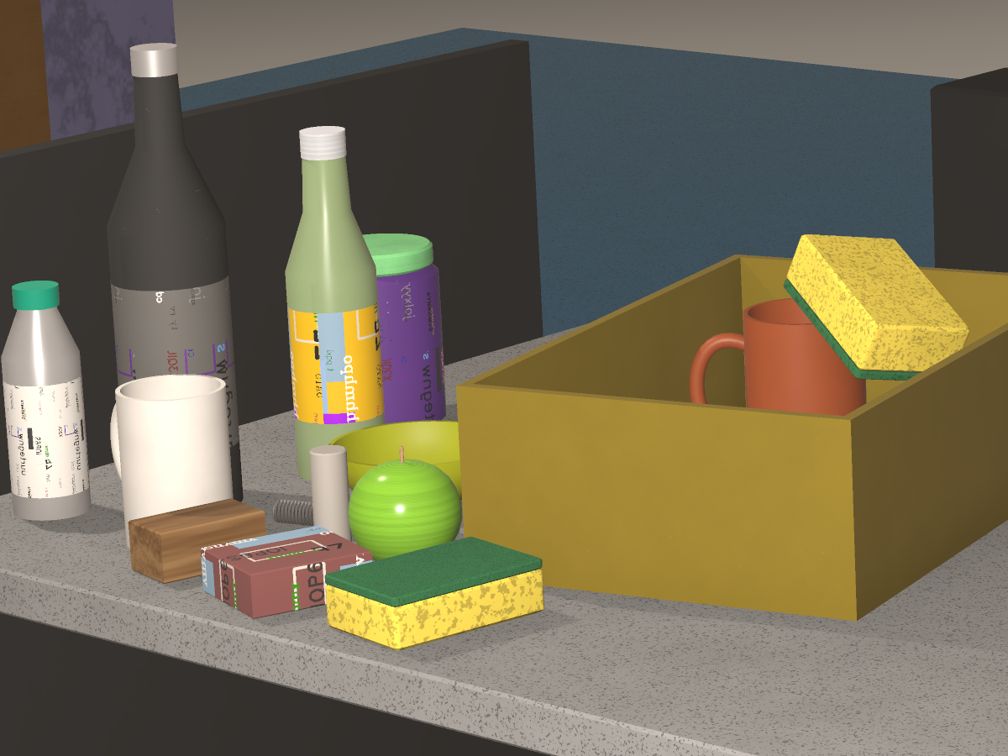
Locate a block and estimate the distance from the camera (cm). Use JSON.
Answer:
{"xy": [185, 536], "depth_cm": 261.1}

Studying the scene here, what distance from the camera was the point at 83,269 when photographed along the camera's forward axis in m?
3.150

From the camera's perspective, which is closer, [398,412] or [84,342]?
[398,412]

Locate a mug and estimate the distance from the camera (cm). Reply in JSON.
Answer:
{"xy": [170, 443], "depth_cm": 265.4}

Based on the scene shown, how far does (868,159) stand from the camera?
7.509 meters

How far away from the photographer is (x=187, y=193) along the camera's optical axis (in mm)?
2721

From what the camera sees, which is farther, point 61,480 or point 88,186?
point 88,186

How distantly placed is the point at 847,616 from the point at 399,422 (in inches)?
21.21

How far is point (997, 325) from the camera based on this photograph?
2791 mm

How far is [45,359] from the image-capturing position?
2741 millimetres

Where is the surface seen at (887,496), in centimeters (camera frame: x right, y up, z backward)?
(22.4, -6.9, -249.0)

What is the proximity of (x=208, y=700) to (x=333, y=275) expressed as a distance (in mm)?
614

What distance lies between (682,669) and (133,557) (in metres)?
0.412

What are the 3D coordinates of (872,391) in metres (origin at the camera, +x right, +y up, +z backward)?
(0.246, -0.009, -2.847)

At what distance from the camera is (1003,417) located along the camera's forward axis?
2.636 meters

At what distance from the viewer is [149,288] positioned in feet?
8.928

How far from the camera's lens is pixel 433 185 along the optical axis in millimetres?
3408

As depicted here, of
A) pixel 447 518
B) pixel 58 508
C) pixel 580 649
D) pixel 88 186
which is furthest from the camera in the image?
pixel 88 186

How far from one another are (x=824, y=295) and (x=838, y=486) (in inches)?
10.42
